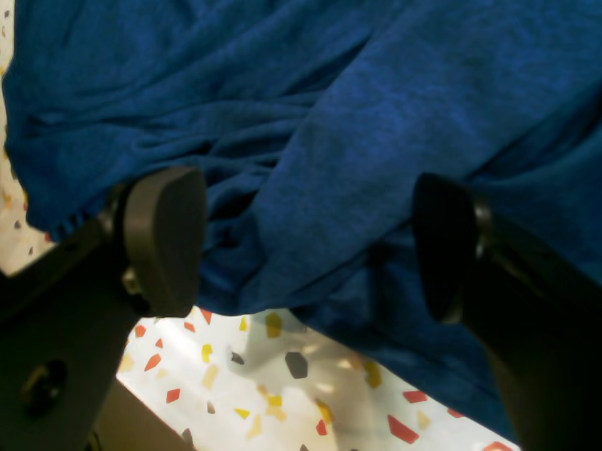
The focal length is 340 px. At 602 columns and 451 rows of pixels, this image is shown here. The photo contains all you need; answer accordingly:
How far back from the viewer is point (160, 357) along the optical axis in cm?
22.2

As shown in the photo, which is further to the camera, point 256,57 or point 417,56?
point 256,57

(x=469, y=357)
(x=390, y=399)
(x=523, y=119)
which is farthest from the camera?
(x=390, y=399)

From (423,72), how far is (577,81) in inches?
1.88

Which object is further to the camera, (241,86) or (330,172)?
(241,86)

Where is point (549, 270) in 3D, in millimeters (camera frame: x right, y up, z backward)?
(44, -8, -60)

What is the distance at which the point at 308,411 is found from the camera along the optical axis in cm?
17.4

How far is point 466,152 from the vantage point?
11.4 centimetres

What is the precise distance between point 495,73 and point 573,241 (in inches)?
2.40

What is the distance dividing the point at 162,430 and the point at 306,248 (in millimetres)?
176

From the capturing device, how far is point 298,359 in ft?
0.572

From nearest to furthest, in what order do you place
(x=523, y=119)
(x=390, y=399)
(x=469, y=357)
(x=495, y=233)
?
(x=495, y=233), (x=523, y=119), (x=469, y=357), (x=390, y=399)

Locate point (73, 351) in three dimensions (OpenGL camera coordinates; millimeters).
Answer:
(-42, -23, -63)

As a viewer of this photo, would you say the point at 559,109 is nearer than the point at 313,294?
Yes

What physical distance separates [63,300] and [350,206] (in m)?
0.096

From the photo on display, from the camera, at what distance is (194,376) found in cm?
20.9

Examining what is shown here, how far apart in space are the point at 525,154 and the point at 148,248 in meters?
0.108

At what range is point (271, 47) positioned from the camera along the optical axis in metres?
0.156

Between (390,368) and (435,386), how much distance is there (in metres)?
0.018

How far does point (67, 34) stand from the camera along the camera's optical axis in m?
0.196

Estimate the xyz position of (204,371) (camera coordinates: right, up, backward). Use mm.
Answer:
(-58, -87, -205)

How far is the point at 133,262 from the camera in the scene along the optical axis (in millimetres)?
74

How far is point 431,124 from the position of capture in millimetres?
124
